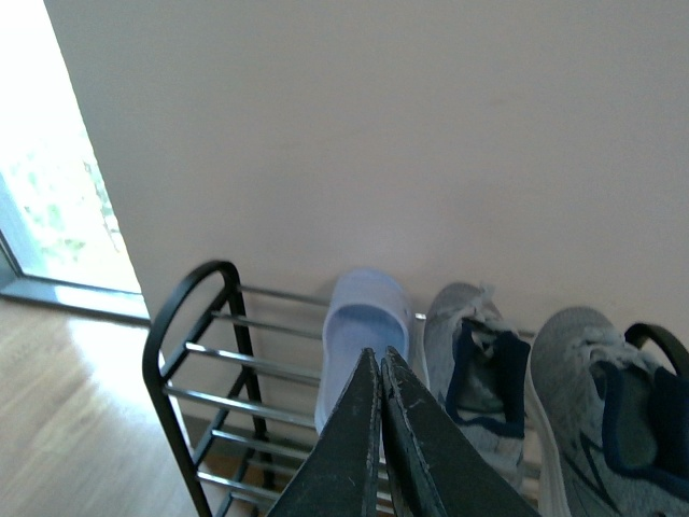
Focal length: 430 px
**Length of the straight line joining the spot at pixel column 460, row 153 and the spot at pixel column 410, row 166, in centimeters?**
About 5.3cm, straight-line.

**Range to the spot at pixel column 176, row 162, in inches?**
21.1in, roughly.

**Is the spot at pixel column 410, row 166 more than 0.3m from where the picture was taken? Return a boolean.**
true

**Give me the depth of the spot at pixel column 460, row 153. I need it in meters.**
Approximately 0.446m.

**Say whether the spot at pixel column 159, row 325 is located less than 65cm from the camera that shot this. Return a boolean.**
true

